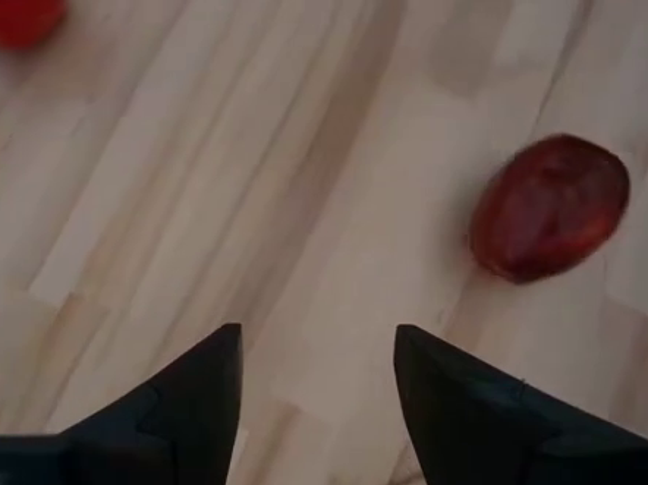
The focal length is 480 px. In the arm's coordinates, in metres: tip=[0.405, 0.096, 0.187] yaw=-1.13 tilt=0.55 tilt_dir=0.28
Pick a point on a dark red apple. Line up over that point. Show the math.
Dark red apple: at (551, 205)
Spot straight below the gripper: (270, 358)
Offset right in the image ≈ 0.152 m
Offset up in the image ≈ 0.082 m
Image right, in the arm's axes = (cos(yaw), sin(yaw)) = (cos(-1.13), sin(-1.13)) = (0.427, -0.904)
Image up, in the arm's axes = (-sin(yaw), cos(yaw)) = (0.904, 0.427)
Move = offset right · image right + offset up · image up = 0.152 · (0.427, -0.904) + 0.082 · (0.904, 0.427) = (0.139, -0.102) m
Target = tip + move = (0.405, 0.096) + (0.139, -0.102) = (0.544, -0.006) m
Length of the move = √(0.139² + (-0.102)²) = 0.172 m
Lined up already (within 0.02 m)? 0.172 ≥ 0.02, so no
